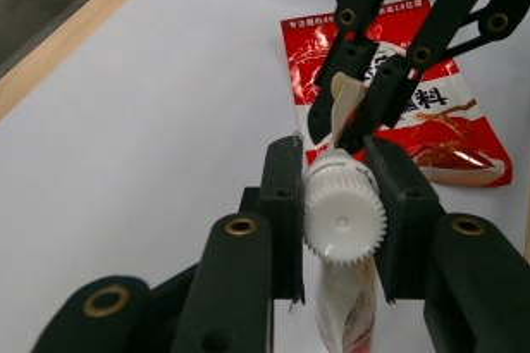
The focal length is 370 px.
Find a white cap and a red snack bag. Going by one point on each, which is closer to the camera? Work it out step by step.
White cap: at (343, 205), depth ≈ 8.4 cm
Red snack bag: at (443, 133), depth ≈ 29.2 cm
Compare the depths: 8.4 < 29.2
Answer: white cap
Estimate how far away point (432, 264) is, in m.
0.075
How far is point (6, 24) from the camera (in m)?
1.551
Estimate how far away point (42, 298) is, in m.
0.278
